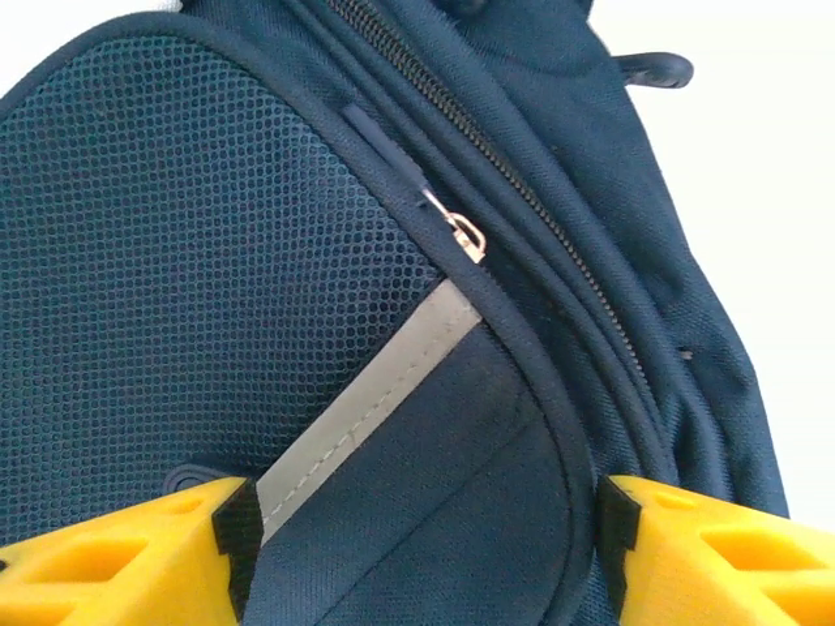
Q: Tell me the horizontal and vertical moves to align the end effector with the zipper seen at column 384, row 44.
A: left: 0.9 centimeters, then up: 7.6 centimeters
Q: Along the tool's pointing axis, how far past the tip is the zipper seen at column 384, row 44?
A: about 5.7 centimeters
